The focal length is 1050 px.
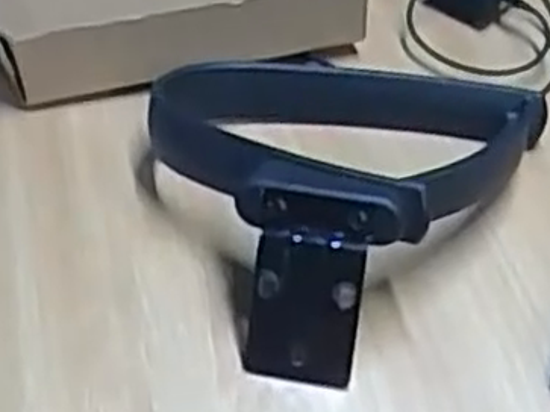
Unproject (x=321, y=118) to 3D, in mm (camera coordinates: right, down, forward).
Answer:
(40, -75, 897)

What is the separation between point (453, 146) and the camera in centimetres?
89.8

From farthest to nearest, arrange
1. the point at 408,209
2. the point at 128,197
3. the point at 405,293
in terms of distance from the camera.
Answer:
the point at 128,197 → the point at 405,293 → the point at 408,209

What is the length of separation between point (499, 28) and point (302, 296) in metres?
0.45

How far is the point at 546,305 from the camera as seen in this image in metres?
0.75

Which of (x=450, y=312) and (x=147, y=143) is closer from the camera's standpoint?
(x=450, y=312)

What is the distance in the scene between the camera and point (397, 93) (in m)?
0.89

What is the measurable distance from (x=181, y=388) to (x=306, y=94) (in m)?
0.29

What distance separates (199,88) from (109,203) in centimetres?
11.9

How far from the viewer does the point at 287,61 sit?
0.93m

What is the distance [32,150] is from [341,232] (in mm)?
306

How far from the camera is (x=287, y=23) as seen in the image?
93.0cm

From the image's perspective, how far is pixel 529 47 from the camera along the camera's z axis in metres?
1.02

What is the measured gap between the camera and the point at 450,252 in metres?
0.80

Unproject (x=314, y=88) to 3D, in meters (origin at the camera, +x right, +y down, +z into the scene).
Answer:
(0.034, -0.099, 0.887)

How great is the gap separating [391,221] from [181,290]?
0.18 metres

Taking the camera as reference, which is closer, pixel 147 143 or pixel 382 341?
pixel 382 341

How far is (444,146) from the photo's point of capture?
899 mm

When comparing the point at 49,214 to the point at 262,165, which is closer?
the point at 262,165

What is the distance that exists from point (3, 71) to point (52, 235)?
18.9cm

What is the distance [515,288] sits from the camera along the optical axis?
0.76m

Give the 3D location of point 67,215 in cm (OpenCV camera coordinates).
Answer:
(-15.8, 0.7, 83.5)

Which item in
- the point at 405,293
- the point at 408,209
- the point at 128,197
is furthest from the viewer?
the point at 128,197
